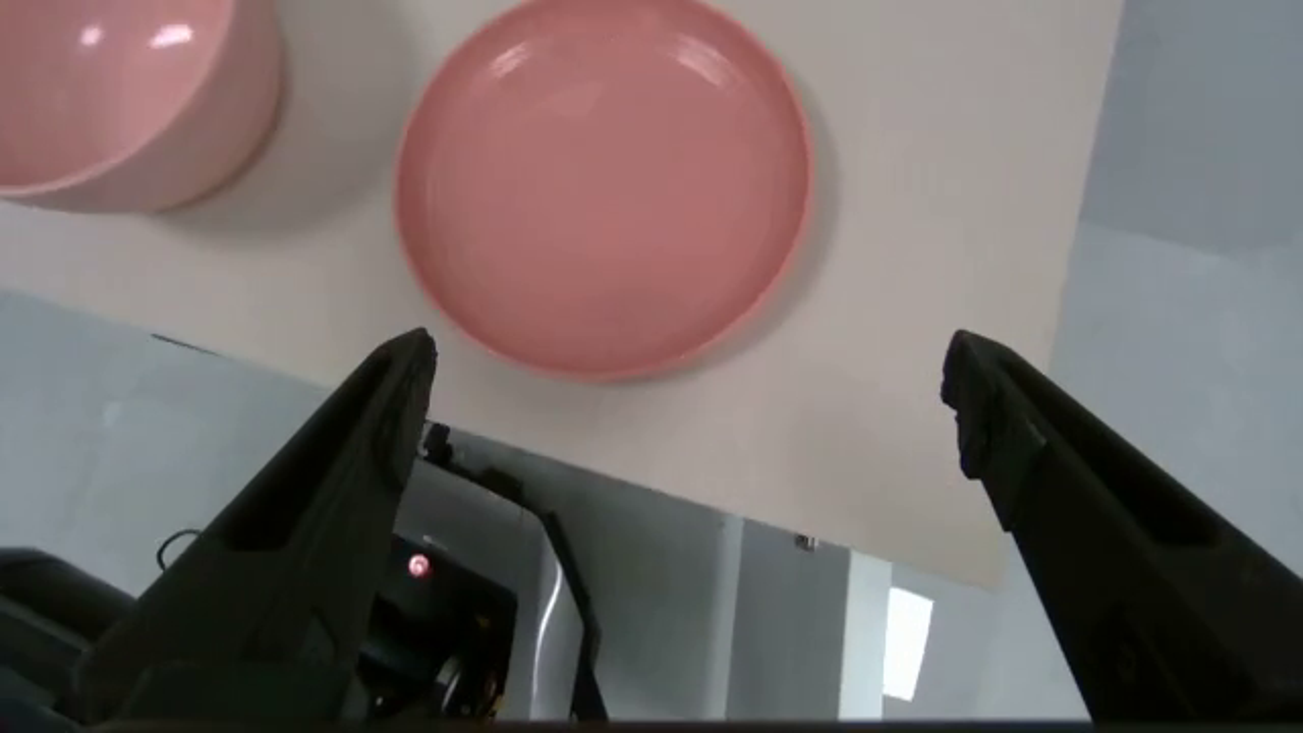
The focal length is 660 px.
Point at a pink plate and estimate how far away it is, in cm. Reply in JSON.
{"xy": [603, 202], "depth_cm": 29.0}
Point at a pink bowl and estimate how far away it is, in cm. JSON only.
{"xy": [137, 78], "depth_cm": 30.2}
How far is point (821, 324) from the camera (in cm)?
27.1
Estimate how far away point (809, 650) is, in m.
0.352
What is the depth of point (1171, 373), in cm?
94.4
